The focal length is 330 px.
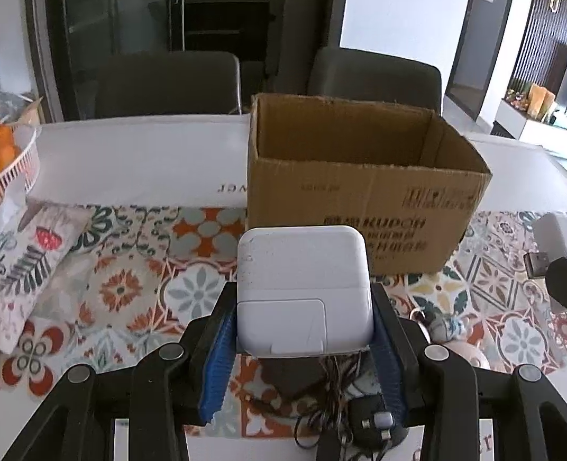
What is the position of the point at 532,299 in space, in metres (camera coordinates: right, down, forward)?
(0.333, 0.100, 0.338)

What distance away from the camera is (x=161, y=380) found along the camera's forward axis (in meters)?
0.066

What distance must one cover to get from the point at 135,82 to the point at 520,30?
282.6 centimetres

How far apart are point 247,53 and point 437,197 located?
128.61 inches

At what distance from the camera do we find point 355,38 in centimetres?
123.9

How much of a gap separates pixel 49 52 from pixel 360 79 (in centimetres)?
158.9

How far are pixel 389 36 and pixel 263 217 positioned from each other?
1.372 meters

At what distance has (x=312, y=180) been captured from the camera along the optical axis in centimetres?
25.1

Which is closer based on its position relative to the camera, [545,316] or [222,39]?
[545,316]

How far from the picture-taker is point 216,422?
24.1cm

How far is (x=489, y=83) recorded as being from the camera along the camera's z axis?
2314 millimetres

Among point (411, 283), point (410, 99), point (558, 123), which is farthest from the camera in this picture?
point (558, 123)

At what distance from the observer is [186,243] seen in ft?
1.265

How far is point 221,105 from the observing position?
66.4 centimetres

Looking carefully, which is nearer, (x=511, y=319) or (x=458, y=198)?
(x=458, y=198)

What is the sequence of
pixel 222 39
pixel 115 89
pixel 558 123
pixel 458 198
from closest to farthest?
pixel 458 198
pixel 115 89
pixel 558 123
pixel 222 39

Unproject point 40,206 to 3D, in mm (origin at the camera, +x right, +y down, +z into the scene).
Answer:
(-305, -24, 324)

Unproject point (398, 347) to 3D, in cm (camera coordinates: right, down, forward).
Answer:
(3.0, 3.1, 7.8)

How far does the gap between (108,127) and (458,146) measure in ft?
2.109

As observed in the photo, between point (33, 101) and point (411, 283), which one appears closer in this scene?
point (411, 283)

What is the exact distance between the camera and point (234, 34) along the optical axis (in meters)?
2.809

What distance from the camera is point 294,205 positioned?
0.879 feet

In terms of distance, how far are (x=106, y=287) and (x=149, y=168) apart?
234mm
